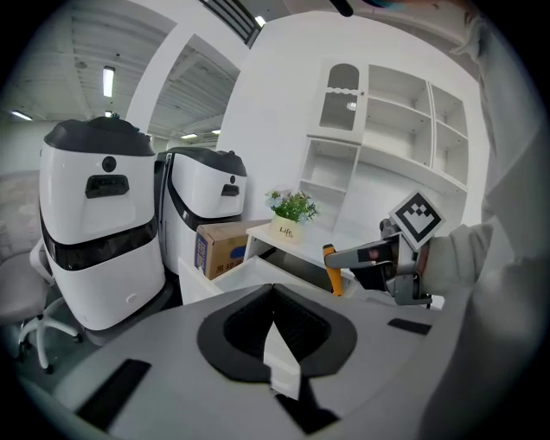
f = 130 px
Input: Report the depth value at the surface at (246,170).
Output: approximately 1.143 meters
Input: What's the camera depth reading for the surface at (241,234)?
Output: approximately 0.601 meters
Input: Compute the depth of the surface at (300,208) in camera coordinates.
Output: approximately 0.406 meters
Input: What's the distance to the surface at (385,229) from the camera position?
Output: approximately 0.174 meters
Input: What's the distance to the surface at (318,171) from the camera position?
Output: approximately 0.887 meters
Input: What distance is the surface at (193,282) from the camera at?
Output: approximately 0.219 meters
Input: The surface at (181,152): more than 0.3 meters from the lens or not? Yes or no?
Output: yes
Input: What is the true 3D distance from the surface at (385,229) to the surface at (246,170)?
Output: approximately 1.161 meters
